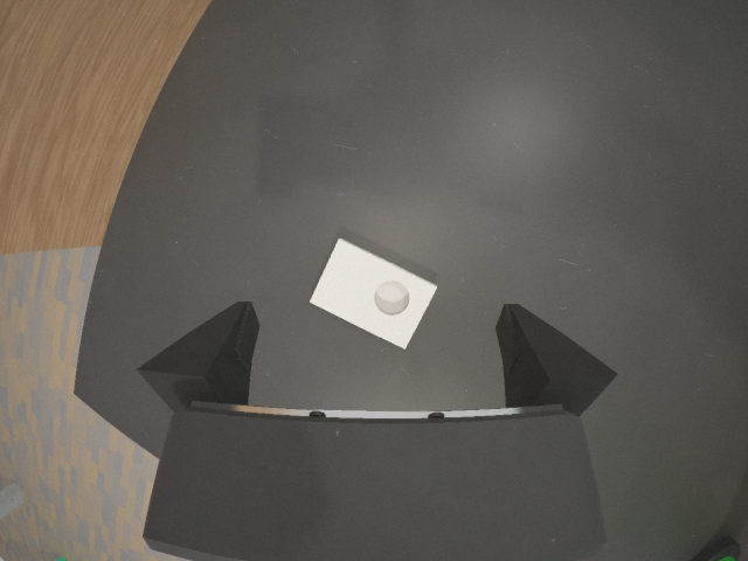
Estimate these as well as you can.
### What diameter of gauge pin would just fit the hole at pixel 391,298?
2.0 centimetres

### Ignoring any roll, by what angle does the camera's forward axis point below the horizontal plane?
82 deg

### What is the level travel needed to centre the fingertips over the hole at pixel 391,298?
0.6 centimetres

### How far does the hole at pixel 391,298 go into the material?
0.8 centimetres

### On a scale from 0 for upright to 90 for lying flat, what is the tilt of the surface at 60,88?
0 deg

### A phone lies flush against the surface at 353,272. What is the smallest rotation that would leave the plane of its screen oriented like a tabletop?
0 deg

